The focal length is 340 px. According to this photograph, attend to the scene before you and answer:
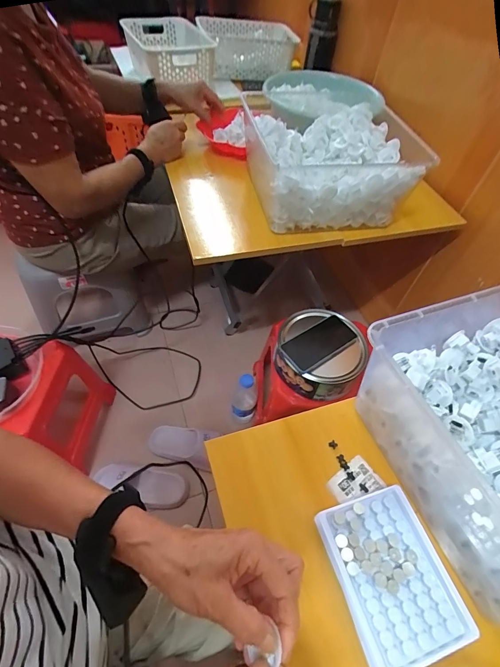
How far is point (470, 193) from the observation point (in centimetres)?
74.7

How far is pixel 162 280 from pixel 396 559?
1.124 meters

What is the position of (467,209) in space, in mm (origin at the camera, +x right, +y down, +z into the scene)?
(488, -277, 755)

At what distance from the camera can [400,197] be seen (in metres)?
0.647

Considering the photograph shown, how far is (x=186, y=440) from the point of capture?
874mm

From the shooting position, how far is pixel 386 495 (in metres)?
0.359

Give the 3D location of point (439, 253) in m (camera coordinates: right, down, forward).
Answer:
(0.486, -0.205, 0.862)

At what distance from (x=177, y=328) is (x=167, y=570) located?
0.928m

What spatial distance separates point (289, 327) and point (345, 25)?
96.8cm

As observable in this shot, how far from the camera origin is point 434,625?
298mm

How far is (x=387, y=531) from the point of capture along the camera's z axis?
0.339 metres

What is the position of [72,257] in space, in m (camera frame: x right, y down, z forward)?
(-0.389, -0.167, 0.740)

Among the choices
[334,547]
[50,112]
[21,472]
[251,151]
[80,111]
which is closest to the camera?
[21,472]

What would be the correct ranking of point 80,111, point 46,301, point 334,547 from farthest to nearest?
point 46,301 > point 80,111 > point 334,547

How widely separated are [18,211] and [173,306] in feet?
1.895

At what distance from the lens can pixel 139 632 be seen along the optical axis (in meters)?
0.359

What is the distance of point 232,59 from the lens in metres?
1.208

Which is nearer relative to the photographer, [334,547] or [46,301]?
[334,547]

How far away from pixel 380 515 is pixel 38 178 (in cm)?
69.2

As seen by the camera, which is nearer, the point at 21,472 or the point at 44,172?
the point at 21,472

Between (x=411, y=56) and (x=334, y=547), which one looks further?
(x=411, y=56)

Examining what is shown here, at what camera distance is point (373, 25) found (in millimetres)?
994

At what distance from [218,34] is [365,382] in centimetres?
122.4
